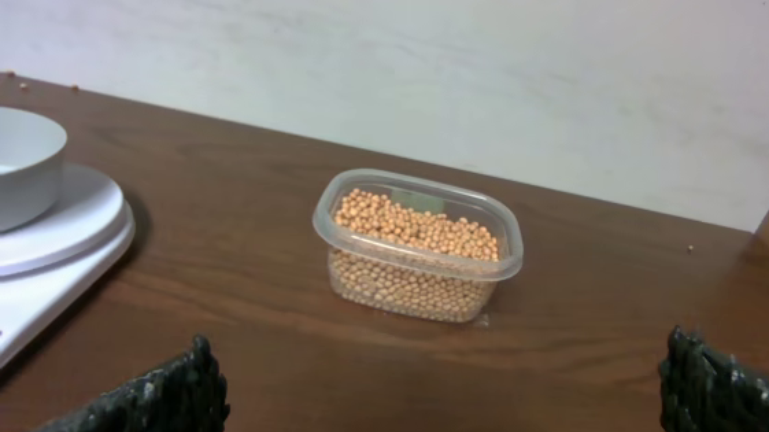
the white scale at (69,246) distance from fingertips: 0.297m
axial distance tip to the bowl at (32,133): 0.229m
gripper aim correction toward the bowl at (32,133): left: 0.279m, up: 0.002m
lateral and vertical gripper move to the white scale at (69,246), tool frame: left: 0.233m, down: 0.057m
